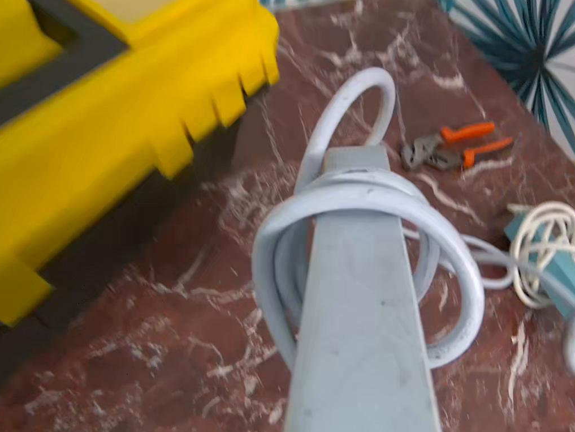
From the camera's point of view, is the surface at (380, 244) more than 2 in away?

Yep.

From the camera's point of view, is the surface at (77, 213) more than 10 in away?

Nope.

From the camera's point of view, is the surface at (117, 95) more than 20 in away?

Nope.

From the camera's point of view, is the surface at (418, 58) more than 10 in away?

Yep.

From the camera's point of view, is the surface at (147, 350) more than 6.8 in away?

Yep.

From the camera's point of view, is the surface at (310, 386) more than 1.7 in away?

Yep.

